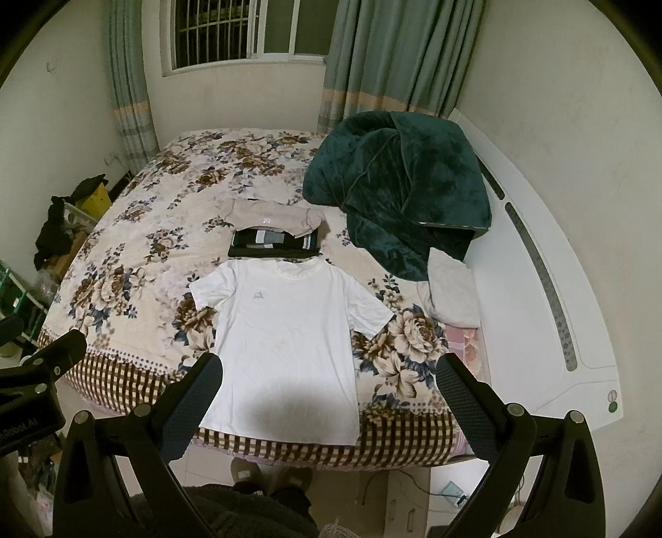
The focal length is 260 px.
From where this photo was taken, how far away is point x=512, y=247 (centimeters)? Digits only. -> 75.7
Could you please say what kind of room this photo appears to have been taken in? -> It appears to have been taken in a bedroom.
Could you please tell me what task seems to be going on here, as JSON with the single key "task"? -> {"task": "folding clothes"}
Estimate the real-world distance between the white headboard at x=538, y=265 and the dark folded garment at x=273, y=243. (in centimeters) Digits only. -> 89.9
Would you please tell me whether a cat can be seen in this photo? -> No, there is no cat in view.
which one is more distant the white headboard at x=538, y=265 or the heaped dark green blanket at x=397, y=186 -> heaped dark green blanket
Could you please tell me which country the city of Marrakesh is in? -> Morocco
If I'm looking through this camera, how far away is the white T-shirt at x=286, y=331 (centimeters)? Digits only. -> 72.3
